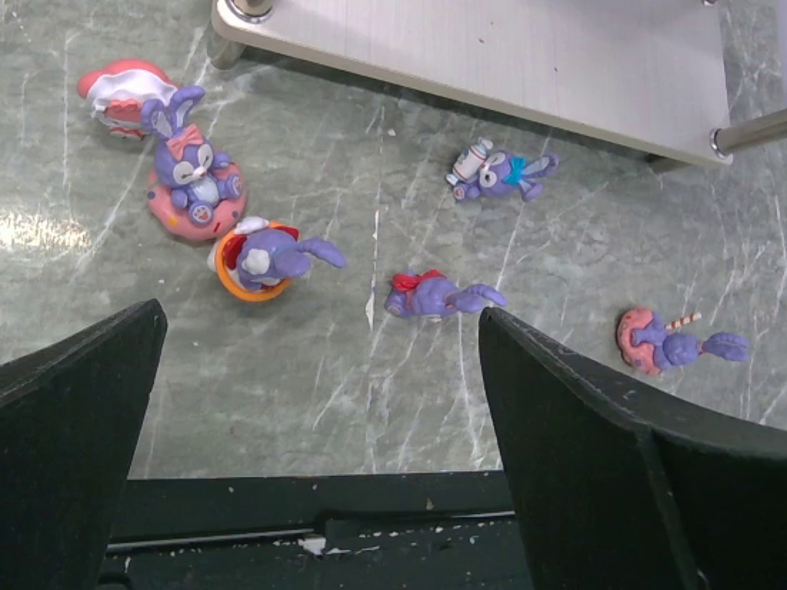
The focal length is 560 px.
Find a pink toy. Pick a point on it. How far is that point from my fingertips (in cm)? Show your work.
Where the fingertips would meet: at (318, 317), depth ≈ 14.9 cm
Pink toy: at (116, 90), depth ≈ 29.8 cm
Ahead = object depth − fingertip depth = 29.8 − 14.9 = 14.9 cm
Right of the fingertips ≈ -11.4 cm
Down from the fingertips ≈ -10.3 cm
Distance = √(ahead² + right² + down²) = √(14.9² + (-11.4)² + (-10.3)²) = 21.4 cm
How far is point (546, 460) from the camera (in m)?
0.10
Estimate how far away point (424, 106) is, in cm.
45.8
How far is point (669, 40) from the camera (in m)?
0.51
